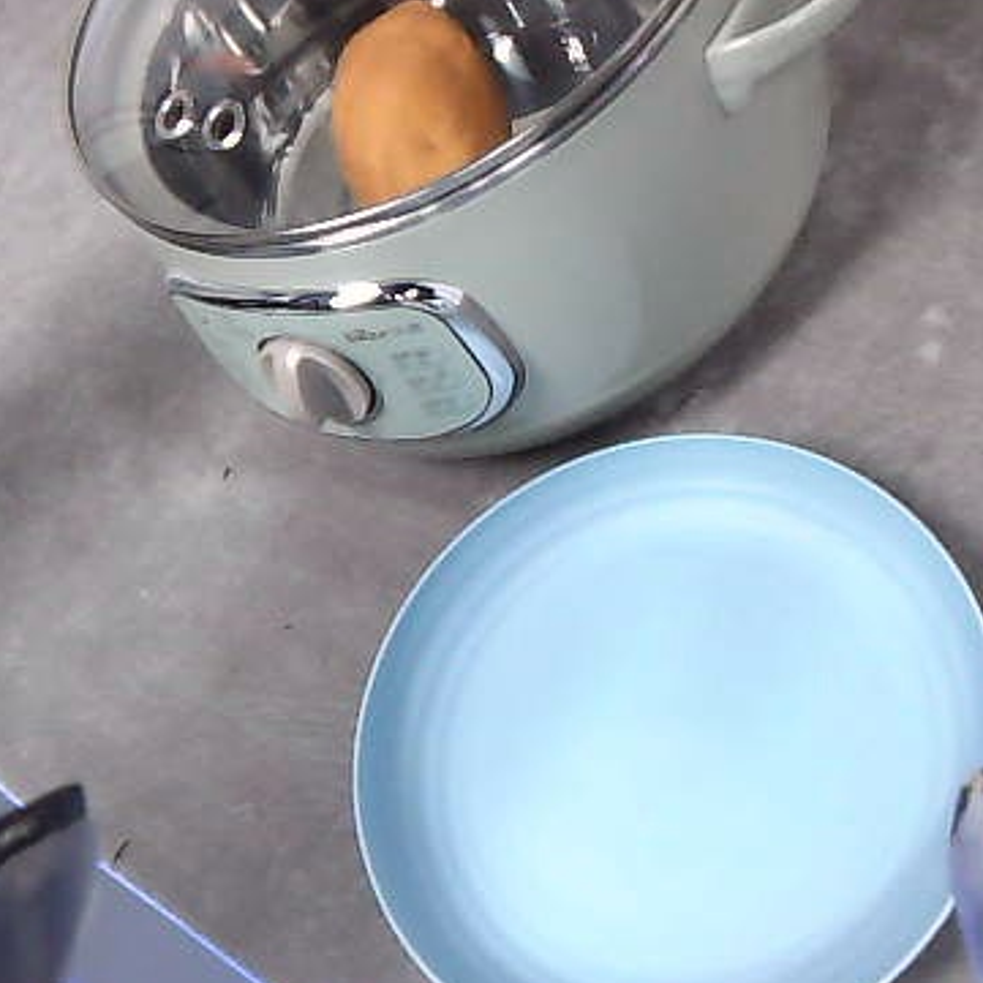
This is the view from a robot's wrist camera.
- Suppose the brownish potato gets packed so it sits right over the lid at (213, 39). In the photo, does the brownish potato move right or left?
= left
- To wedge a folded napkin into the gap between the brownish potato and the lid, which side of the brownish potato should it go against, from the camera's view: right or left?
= left
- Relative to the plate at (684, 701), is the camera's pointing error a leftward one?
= yes
